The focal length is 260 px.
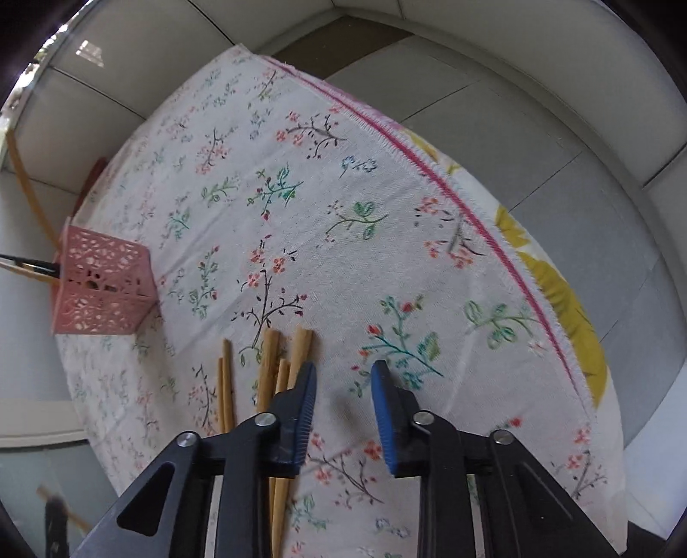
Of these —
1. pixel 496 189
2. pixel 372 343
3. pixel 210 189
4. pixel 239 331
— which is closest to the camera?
pixel 372 343

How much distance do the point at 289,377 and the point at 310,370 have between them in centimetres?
3.2

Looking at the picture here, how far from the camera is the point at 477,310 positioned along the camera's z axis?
109mm

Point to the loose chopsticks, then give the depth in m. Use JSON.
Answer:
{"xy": [271, 356], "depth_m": 0.142}

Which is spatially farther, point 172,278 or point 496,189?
point 496,189

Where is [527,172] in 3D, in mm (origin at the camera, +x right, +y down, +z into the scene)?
(348, -248, 371)

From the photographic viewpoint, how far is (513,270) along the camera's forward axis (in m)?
0.102

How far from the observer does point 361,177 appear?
135mm

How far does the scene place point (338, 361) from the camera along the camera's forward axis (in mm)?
132

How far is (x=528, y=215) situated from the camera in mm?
370

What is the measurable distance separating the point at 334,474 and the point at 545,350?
0.127 metres

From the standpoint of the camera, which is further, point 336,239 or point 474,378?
point 336,239

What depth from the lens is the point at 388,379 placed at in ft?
0.345

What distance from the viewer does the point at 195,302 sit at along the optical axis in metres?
0.174

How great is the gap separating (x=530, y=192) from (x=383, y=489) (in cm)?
51.0

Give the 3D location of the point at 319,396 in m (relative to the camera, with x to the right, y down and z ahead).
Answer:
(-0.014, 0.050, 0.134)

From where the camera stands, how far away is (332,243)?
0.456 ft

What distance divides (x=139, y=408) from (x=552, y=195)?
2.291 ft
